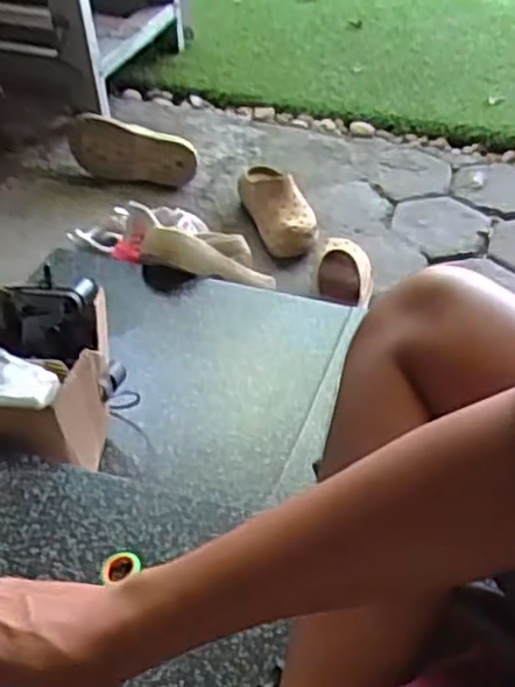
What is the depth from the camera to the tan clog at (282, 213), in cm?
148.2
